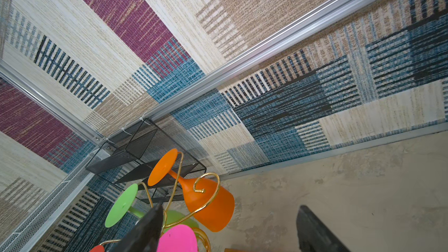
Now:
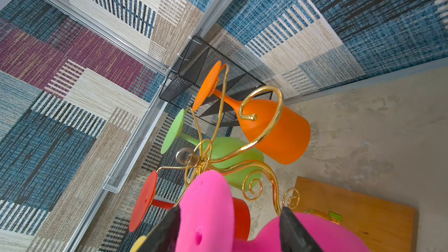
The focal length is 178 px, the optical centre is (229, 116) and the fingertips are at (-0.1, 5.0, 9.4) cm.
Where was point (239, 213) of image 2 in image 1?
out of view
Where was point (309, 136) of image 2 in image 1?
[233, 208]
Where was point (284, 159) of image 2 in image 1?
[215, 227]
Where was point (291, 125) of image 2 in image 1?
[221, 198]
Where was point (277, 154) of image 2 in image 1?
[210, 223]
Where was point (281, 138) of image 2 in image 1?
[213, 209]
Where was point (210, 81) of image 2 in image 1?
[167, 162]
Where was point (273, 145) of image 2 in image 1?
[207, 215]
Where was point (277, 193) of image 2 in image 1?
out of view
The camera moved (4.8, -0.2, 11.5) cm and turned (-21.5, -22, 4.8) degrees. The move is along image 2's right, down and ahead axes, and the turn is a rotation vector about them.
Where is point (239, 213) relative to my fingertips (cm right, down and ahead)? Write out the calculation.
Same point in image 1: out of view, so can't triangulate
Estimated depth ≈ 29.0 cm
Right of the camera ≈ 1.7 cm
Down from the camera ≈ 14.9 cm
From the fingertips = (right, down, depth) - fingertips = (1.7, 14.9, 29.0) - (-0.1, 5.0, 9.4) = (1.8, 9.9, 19.6) cm
Between the fingers? no
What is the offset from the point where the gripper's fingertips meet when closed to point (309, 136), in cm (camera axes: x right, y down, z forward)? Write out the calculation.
Same point in image 1: (233, 208)
Lens distortion: small
Without the rotation = (233, 208) rotated by (21.5, 22, -4.8) degrees = (307, 134)
Shift in x = 307 - 309 = -2 px, too small to triangulate
Estimated depth ≈ 26.9 cm
Right of the camera ≈ 12.1 cm
Down from the camera ≈ 2.8 cm
From the fingertips = (right, down, depth) - fingertips = (12.1, 2.8, 26.9) - (-0.1, 5.0, 9.4) = (12.2, -2.2, 17.5) cm
Between the fingers? no
